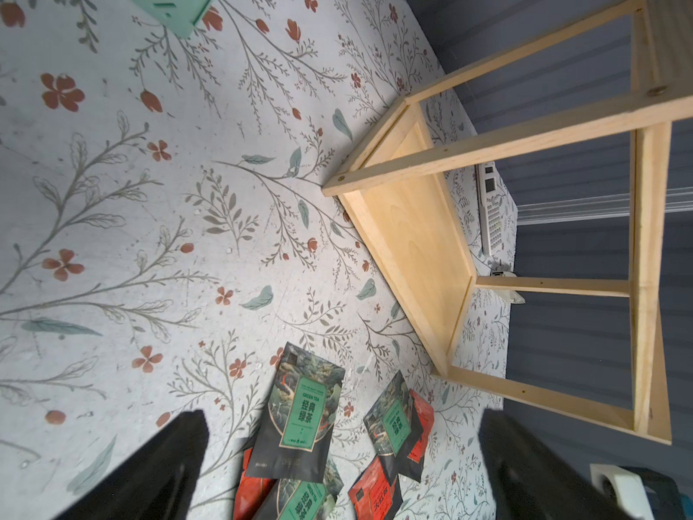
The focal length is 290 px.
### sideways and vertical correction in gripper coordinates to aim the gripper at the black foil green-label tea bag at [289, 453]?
left by 41 millimeters, then down by 152 millimeters

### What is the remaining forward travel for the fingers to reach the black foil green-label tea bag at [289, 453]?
84 millimeters

